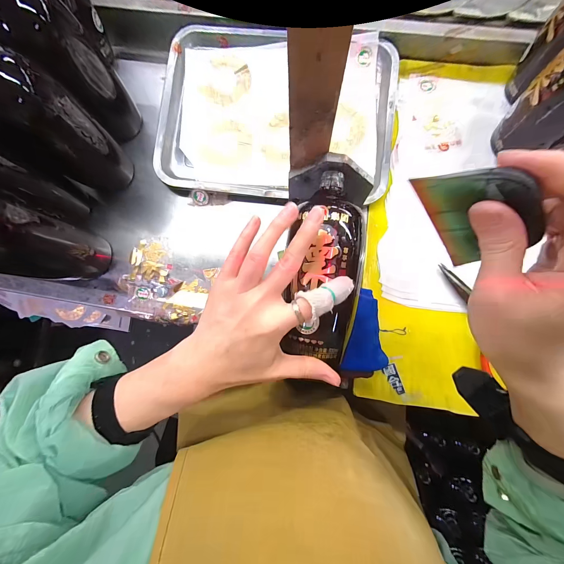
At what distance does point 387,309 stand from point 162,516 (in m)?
0.318

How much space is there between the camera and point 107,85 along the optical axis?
1.181ft

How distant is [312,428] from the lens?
249mm

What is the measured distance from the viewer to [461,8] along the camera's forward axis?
0.380m

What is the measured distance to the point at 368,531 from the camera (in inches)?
6.04

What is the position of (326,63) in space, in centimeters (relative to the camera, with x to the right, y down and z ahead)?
(3.0, -14.8, 17.4)

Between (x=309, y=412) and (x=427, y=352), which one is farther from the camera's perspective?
(x=427, y=352)

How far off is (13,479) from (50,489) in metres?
0.027

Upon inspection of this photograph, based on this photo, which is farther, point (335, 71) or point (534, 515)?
point (534, 515)

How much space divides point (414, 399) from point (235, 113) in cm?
49.3

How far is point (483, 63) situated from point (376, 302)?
1.331 feet

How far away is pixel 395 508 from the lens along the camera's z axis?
189mm

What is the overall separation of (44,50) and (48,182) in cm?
14.6

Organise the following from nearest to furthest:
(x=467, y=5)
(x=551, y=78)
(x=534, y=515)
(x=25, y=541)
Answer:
(x=25, y=541), (x=534, y=515), (x=551, y=78), (x=467, y=5)

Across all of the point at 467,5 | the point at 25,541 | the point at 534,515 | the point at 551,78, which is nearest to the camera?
the point at 25,541

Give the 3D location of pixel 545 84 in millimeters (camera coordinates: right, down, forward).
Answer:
(289, -216, 281)

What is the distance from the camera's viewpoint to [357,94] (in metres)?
0.398

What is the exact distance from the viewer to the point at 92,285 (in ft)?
1.261

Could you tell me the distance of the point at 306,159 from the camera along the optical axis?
0.272 m

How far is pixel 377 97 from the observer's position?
39.3 centimetres

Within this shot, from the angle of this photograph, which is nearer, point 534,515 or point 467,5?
point 534,515

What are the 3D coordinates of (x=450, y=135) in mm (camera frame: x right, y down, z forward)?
(255, -222, 387)

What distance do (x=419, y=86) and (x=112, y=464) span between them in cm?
61.8
